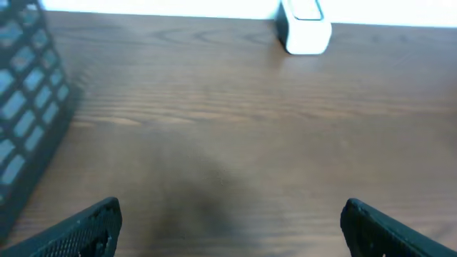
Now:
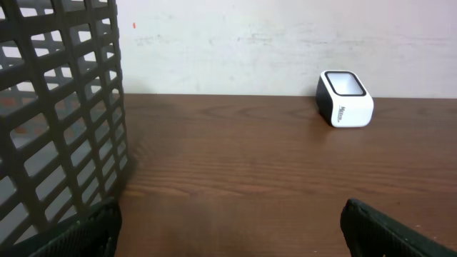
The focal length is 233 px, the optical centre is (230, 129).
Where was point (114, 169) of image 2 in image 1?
[52, 101]
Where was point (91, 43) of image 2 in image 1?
out of view
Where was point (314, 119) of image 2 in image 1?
[272, 45]
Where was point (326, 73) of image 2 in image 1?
out of view
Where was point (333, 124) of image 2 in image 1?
[289, 51]
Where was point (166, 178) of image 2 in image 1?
[115, 108]
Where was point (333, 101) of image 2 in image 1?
[290, 26]
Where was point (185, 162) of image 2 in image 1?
[135, 91]
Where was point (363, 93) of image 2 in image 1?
[322, 18]
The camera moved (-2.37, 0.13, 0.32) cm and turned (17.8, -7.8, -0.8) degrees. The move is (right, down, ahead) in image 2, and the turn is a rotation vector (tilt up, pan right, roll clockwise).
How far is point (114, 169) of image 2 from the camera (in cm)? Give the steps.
Match in image 1: (52, 101)
Lens distortion: small
With the camera's turn undone = (52, 101) rotated by (-17.8, 7.8, 0.8) degrees = (96, 171)
Parallax in x = 96 - 114 = -18 px
Pixels from centre = 96 - 230 = -134 px
Depth = (focal length * move right - pixels from centre * move ahead) / parallax = (233 * (-2.37) - (-134) * 0.32) / (-18) = (-552.21 - (-42.88)) / (-18) = -509.33 / (-18) = 28.3 cm
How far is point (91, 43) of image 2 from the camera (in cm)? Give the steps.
Match in image 1: out of view, so can't triangulate
Depth: about 19.9 cm
